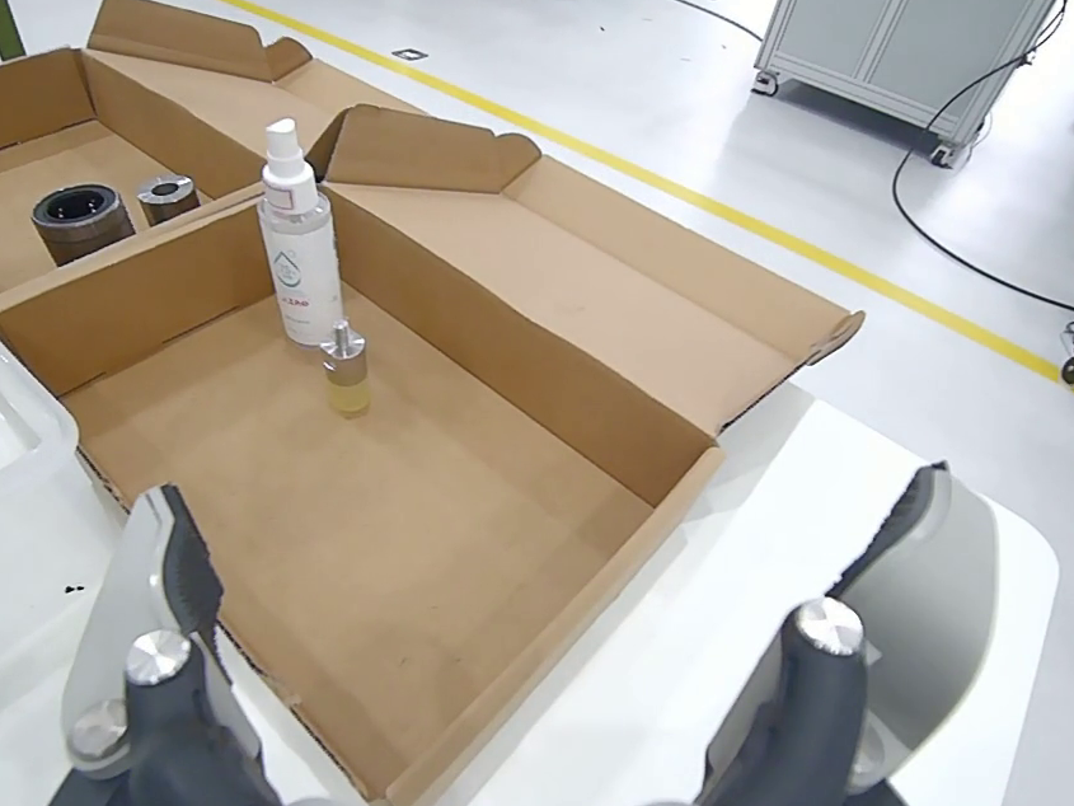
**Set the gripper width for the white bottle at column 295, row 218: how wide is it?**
1.5 in.

